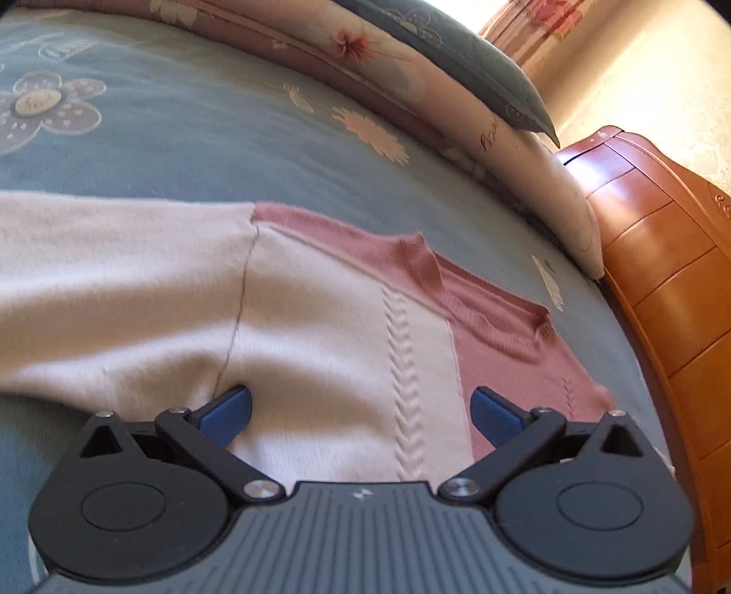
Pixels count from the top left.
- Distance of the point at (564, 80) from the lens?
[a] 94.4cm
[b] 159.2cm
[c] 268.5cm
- b
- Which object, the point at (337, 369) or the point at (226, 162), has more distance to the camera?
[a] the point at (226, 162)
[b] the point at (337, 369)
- a
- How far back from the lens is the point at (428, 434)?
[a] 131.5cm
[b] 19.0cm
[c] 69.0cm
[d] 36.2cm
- b
